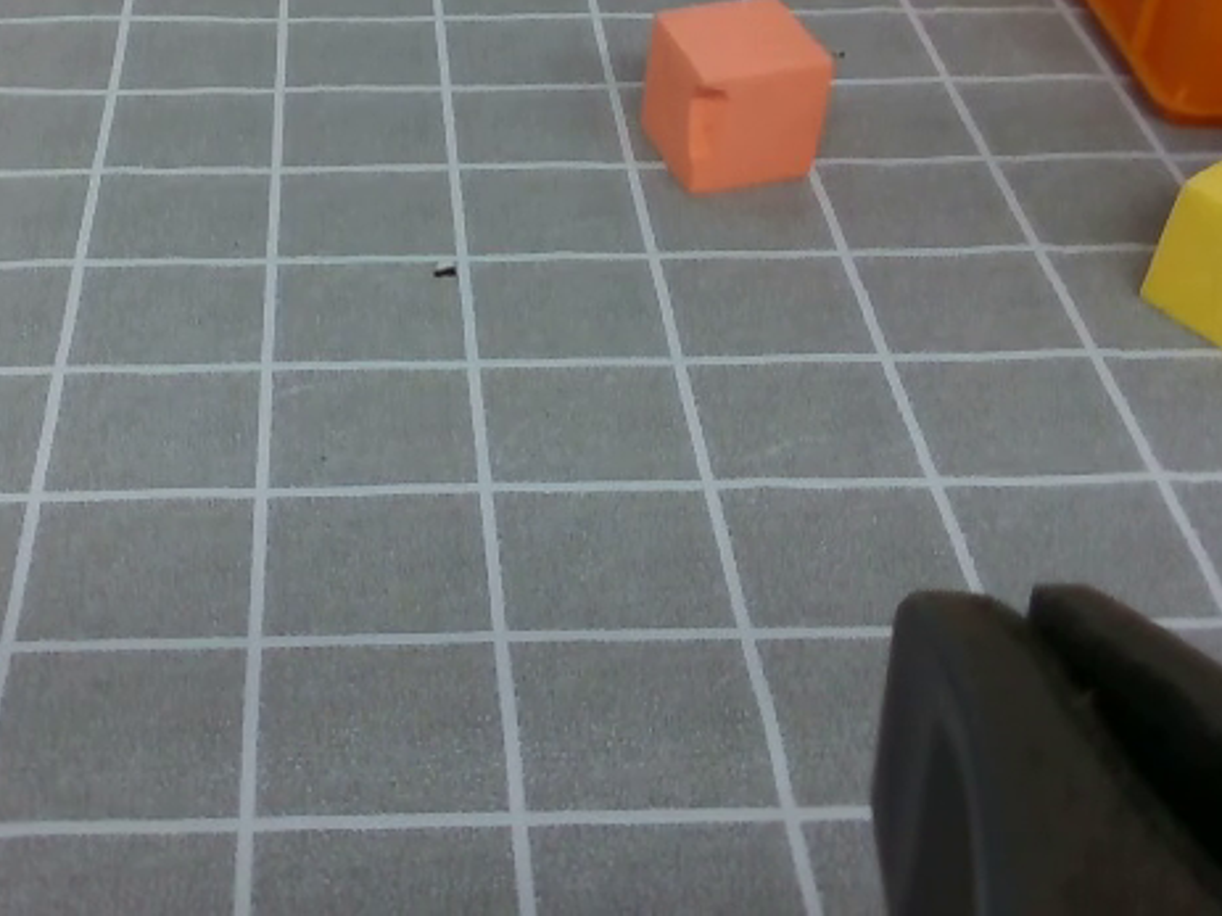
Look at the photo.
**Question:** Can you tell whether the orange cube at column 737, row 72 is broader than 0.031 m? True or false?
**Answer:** True.

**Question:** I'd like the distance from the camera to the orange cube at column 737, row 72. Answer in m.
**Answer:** About 0.409 m.

